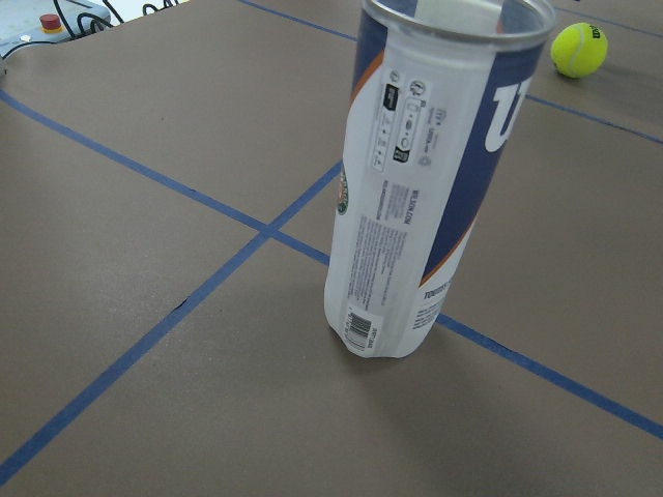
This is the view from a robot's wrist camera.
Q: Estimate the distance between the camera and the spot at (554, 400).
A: 30.5 cm
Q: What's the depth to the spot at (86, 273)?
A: 34.2 cm
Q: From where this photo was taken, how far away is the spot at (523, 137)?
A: 53.4 cm
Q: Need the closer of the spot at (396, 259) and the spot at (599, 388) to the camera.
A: the spot at (396, 259)
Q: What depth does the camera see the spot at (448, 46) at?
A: 16.6 cm
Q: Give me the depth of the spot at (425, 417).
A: 28.8 cm
